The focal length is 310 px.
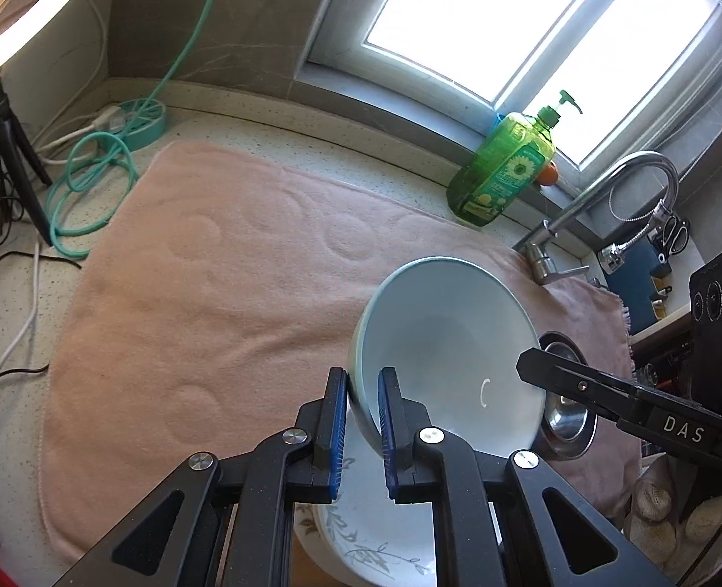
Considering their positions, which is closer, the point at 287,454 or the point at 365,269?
the point at 287,454

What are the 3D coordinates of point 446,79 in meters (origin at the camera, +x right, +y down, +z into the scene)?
(0.162, -0.411, 0.472)

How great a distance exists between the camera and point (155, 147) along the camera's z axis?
326mm

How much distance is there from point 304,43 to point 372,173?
0.235 m

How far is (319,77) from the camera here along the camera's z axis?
0.406m

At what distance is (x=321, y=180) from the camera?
0.360 metres

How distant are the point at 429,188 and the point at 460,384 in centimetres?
42.1

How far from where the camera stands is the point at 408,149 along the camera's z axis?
468 mm

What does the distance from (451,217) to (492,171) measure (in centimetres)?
10.9

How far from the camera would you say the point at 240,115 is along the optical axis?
0.408 meters

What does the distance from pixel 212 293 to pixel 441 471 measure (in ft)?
0.761

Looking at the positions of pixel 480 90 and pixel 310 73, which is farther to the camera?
pixel 480 90

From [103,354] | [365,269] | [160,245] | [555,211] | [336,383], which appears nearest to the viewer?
[336,383]

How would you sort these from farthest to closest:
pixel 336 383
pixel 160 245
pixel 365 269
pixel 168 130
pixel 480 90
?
pixel 480 90 → pixel 168 130 → pixel 365 269 → pixel 160 245 → pixel 336 383

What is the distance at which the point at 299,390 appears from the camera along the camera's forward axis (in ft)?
0.765

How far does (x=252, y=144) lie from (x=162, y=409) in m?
0.371

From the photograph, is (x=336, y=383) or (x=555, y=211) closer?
(x=336, y=383)

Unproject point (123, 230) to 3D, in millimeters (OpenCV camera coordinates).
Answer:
(-223, -60, 222)

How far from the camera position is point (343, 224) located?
336 mm

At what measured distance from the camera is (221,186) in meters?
0.295

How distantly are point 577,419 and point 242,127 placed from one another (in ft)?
1.973

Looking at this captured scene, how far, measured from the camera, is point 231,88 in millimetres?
374

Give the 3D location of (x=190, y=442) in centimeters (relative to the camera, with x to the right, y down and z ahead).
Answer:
(-12.6, 10.9, 18.2)
